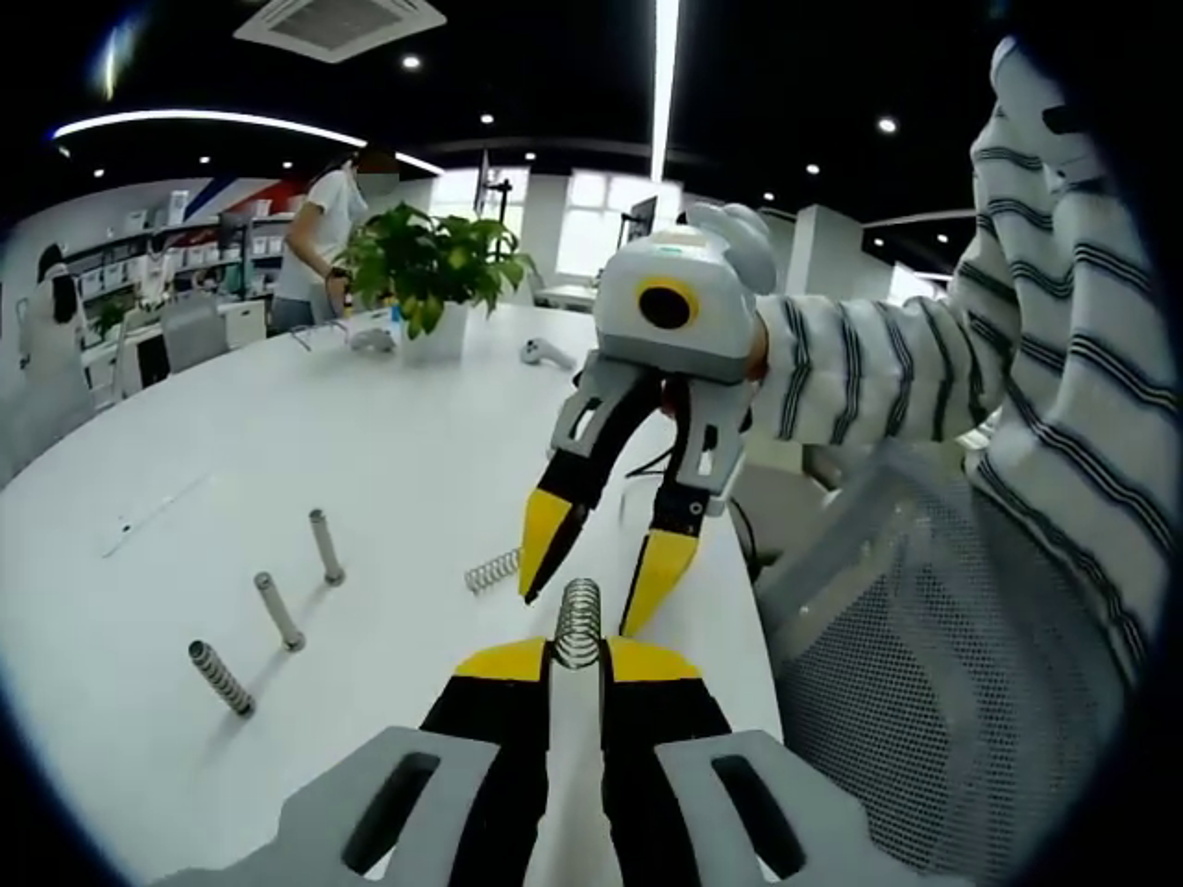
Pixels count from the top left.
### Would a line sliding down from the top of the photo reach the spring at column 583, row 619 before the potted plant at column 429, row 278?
No

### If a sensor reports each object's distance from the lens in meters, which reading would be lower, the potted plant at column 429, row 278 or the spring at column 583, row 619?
The spring

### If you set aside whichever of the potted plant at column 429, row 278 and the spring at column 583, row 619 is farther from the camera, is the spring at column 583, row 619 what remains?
Yes

